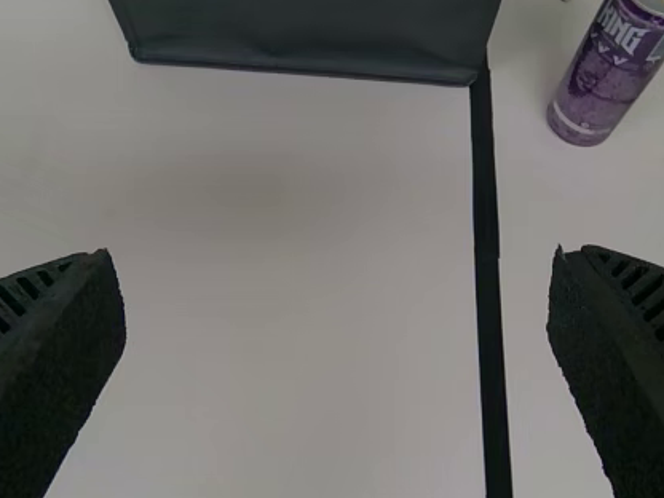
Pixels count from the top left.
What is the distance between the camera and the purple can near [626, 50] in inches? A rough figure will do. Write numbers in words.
Sixteen inches.
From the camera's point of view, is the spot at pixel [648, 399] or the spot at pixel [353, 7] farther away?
The spot at pixel [353, 7].
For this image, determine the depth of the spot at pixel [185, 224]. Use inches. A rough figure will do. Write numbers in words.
Nineteen inches.
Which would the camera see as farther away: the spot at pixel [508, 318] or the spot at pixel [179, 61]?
The spot at pixel [179, 61].
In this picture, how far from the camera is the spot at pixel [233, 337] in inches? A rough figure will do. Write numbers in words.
Eighteen inches.
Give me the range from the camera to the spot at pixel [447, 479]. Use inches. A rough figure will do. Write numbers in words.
Sixteen inches.
